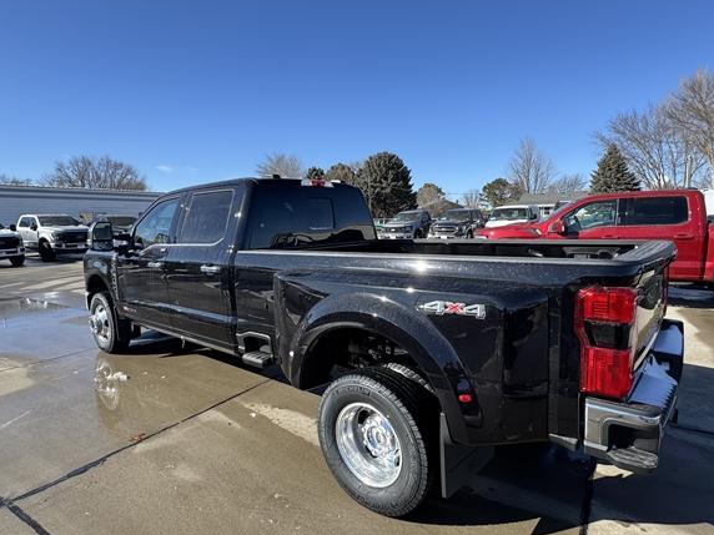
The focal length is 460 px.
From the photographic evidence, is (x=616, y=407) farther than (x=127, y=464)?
No

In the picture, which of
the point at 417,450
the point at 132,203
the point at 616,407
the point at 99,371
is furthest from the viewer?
the point at 132,203

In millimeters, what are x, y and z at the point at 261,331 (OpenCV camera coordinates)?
(-720, 480, 3491)

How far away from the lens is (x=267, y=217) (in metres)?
3.91

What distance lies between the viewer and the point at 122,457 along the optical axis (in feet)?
10.8

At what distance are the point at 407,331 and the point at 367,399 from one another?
0.52 metres

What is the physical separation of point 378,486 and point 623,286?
5.67 ft

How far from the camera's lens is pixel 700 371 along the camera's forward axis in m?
4.78

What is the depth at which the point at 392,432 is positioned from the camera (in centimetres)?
262

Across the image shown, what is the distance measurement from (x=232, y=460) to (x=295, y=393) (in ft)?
4.04

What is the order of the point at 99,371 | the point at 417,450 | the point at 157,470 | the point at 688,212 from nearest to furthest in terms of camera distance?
the point at 417,450
the point at 157,470
the point at 99,371
the point at 688,212

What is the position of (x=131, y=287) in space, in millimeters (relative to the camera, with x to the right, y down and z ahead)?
(-2502, 222, 5147)

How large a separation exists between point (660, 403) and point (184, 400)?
149 inches

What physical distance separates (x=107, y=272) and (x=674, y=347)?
5650mm

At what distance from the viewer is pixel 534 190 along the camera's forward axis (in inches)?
2828

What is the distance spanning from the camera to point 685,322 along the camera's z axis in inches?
271

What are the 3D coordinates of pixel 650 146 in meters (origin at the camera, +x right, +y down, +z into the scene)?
(27.38, -11.27, 43.07)

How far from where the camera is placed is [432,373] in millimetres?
2299

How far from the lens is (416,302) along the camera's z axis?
7.71 ft

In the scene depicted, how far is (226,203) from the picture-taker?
4.01m

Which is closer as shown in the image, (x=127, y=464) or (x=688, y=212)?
(x=127, y=464)

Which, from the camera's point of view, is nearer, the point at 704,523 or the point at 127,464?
the point at 704,523

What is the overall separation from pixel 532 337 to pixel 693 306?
7876 millimetres
